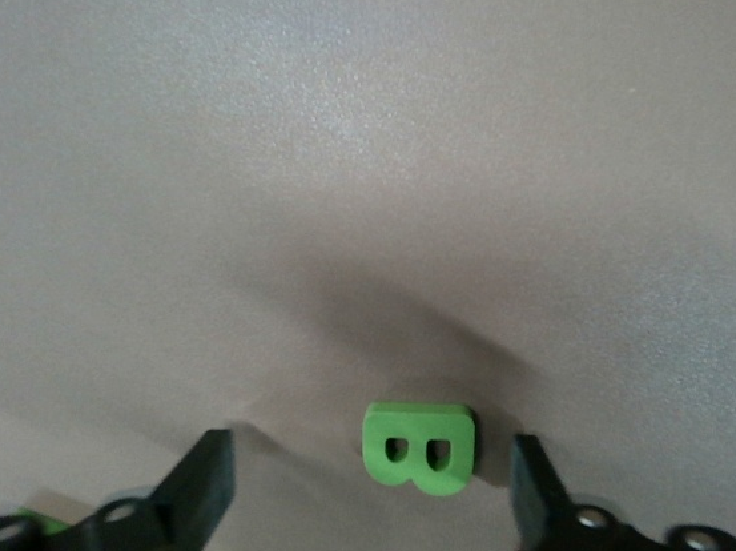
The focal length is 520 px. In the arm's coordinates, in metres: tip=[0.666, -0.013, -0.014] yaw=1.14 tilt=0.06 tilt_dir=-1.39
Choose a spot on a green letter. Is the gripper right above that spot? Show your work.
Green letter: at (421, 447)
Where the gripper would land: (372, 461)
Gap right in the picture ≈ 0.016 m
Gap up in the picture ≈ 0.014 m
Picture right, in the arm's axes = (cos(yaw), sin(yaw)) = (cos(1.14), sin(1.14)) = (0.418, 0.909)
Picture up, in the arm's axes = (-sin(yaw), cos(yaw)) = (-0.909, 0.418)
Move = gap right × picture right + gap up × picture up = 0.016 × (0.418, 0.909) + 0.014 × (-0.909, 0.418) = (-0.006, 0.020) m
Goal = tip + move = (0.666, -0.013) + (-0.006, 0.020) = (0.660, 0.007) m
Distance to move = √((-0.006)² + 0.020²) = 0.021 m
Lined up (within 0.02 m)? 0.021 ≥ 0.02, so no
